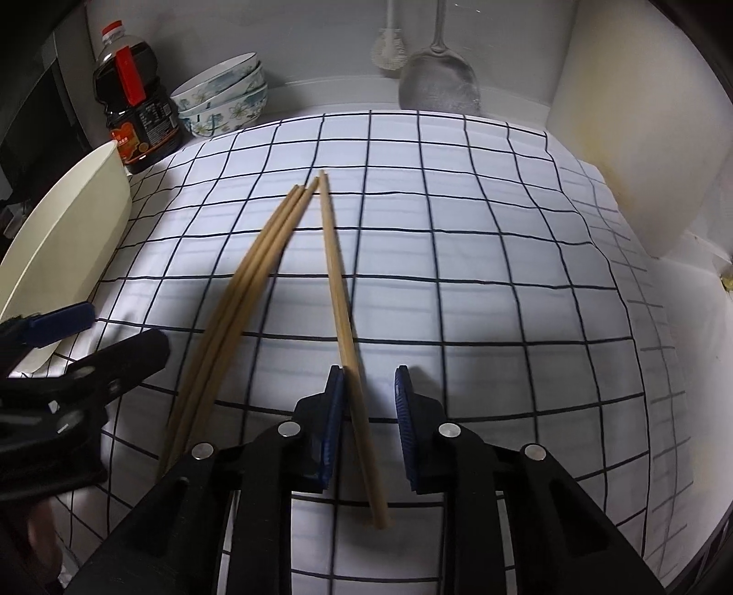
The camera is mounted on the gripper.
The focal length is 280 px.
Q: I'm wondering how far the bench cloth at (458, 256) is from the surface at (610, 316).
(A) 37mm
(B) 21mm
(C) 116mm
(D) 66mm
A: C
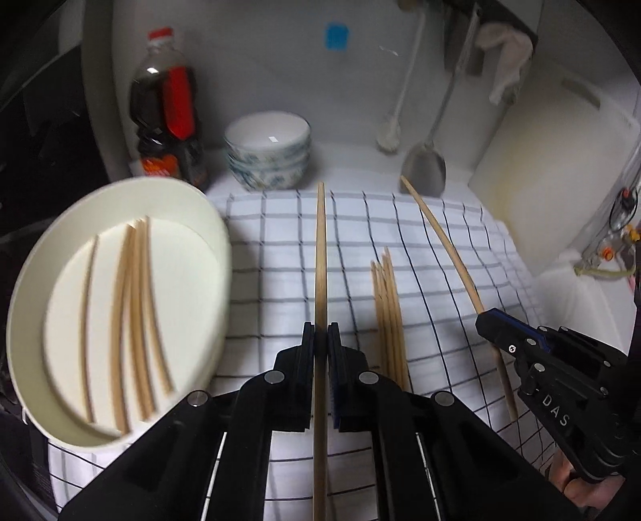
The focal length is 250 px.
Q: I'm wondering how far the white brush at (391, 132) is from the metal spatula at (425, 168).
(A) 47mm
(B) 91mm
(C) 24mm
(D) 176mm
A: B
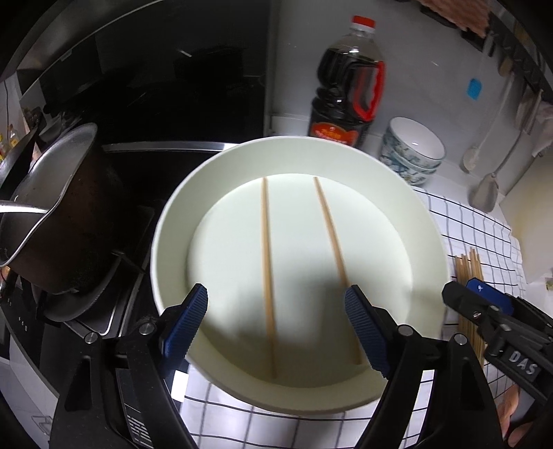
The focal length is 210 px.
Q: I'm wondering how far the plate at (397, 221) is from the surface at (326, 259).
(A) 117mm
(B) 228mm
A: A
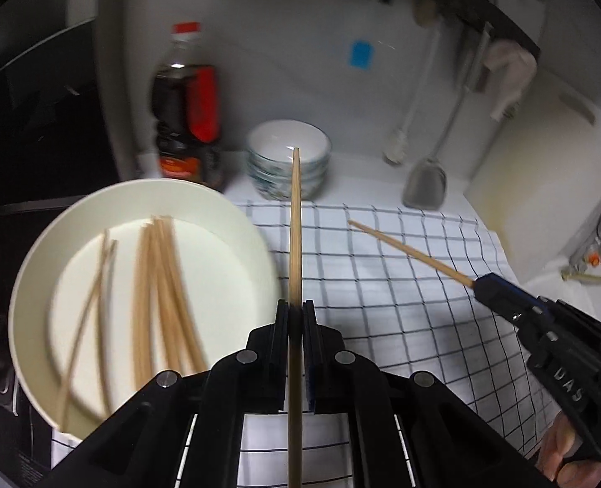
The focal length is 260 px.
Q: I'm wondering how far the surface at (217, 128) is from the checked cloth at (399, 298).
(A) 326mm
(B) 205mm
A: A
